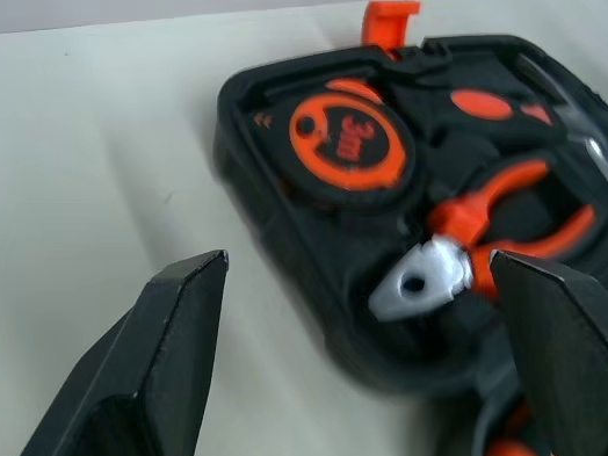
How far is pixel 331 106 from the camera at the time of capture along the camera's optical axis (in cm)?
19.1

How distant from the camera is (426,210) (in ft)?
0.604

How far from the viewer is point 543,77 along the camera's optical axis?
0.273 meters

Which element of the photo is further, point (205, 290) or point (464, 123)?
point (464, 123)

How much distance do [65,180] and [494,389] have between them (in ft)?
0.538

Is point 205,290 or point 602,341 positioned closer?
point 602,341

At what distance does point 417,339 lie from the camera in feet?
0.503

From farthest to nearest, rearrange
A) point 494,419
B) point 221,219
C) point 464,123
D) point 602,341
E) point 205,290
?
point 464,123
point 221,219
point 494,419
point 205,290
point 602,341

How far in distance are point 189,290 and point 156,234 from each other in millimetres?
92

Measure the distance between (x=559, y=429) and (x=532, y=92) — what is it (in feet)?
0.779

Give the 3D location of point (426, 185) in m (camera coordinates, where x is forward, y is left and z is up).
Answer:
(0.186, -0.050, 0.018)

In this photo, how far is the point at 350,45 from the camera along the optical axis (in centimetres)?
26.5

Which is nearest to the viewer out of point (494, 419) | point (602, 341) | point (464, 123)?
point (602, 341)

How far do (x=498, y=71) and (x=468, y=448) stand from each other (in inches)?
8.41

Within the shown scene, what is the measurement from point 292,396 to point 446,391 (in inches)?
1.97

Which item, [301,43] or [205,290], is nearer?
[205,290]

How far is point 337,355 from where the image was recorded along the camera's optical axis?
162 mm

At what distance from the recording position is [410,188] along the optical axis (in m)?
0.182

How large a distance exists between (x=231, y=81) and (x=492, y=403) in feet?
0.503

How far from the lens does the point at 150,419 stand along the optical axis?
0.061 meters

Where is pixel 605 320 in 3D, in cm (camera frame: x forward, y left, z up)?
(6.6, -4.5, -1.4)

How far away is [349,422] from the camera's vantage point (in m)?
0.151

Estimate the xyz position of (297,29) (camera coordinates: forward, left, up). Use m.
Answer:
(0.256, 0.003, 0.110)
